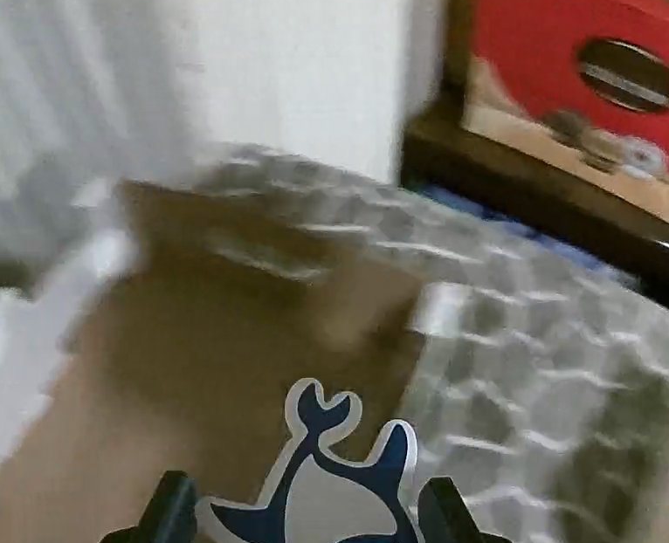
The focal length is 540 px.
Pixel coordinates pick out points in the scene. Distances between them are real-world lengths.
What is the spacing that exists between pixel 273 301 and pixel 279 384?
0.043 metres

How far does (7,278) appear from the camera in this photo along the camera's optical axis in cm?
43.1

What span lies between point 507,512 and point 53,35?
1.245 ft

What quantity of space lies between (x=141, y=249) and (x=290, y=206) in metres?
0.089

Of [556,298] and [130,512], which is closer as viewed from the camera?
[130,512]

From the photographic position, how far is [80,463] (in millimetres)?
224

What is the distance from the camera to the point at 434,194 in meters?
0.669

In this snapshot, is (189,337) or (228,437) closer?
(228,437)

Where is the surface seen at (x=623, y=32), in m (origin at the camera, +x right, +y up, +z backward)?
(0.272, 0.234, -0.423)

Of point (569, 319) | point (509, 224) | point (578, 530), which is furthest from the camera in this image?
point (509, 224)

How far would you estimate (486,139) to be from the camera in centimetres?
62.2

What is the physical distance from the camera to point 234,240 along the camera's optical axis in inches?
9.82

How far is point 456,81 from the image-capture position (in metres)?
0.675

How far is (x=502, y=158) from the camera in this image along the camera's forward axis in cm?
60.6

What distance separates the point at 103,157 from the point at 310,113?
0.572ft

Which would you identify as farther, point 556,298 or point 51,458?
point 556,298

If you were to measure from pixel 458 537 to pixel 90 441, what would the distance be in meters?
0.203

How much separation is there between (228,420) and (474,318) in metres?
0.130

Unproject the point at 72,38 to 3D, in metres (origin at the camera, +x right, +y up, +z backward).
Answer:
(-0.167, 0.159, -0.302)

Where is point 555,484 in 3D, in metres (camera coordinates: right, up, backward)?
(0.100, -0.091, -0.212)

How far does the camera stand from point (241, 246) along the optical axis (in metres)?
0.250

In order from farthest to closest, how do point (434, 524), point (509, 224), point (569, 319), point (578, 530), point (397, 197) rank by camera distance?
point (509, 224)
point (397, 197)
point (569, 319)
point (578, 530)
point (434, 524)

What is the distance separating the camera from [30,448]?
22.9 centimetres
